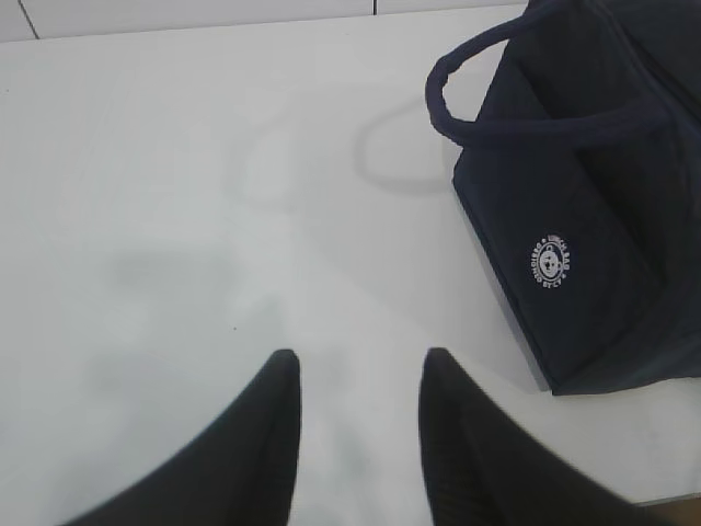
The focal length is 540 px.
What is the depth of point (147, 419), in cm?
35.0
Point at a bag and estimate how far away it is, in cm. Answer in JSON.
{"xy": [577, 180], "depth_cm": 30.5}
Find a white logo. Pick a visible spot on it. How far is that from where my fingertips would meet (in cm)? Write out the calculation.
Where the fingertips would meet: pixel (362, 404), depth ≈ 12.0 cm
White logo: pixel (549, 258), depth ≈ 34.1 cm
Forward = object depth − fingertip depth = 34.1 − 12.0 = 22.1 cm
Right of the fingertips ≈ 12.2 cm
Down from the fingertips ≈ -2.7 cm
Distance = √(forward² + right² + down²) = √(22.1² + 12.2² + (-2.7)²) = 25.4 cm
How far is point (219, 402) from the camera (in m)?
0.357
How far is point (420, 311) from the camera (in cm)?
40.1
